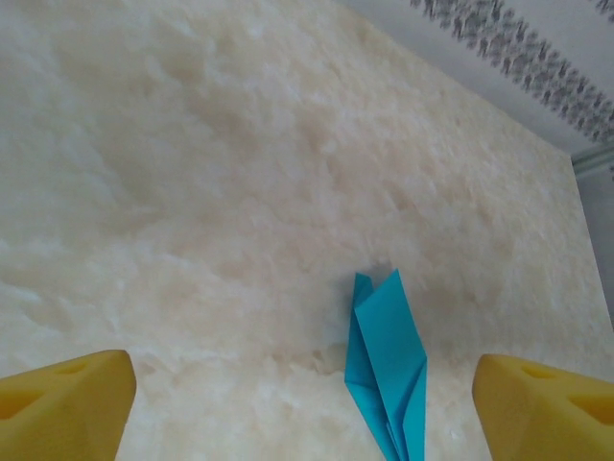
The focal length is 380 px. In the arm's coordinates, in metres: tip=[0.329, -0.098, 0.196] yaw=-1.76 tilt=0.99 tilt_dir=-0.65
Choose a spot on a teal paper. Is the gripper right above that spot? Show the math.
Teal paper: pixel (387, 355)
Spot straight below the gripper: (138, 379)
Error right in the image ≈ 0.187 m
Error up in the image ≈ 0.022 m
Image right, in the arm's axes = (cos(yaw), sin(yaw)) = (cos(-1.76), sin(-1.76)) = (-0.188, -0.982)
Image up, in the arm's axes = (-sin(yaw), cos(yaw)) = (0.982, -0.188)
Move = error right × image right + error up × image up = 0.187 × (-0.188, -0.982) + 0.022 × (0.982, -0.188) = (-0.014, -0.188) m
New position = tip + move = (0.329, -0.098) + (-0.014, -0.188) = (0.315, -0.286) m
Distance to move = √((-0.014)² + (-0.188)²) = 0.189 m
Lined up (within 0.02 m)? 0.189 ≥ 0.02, so no
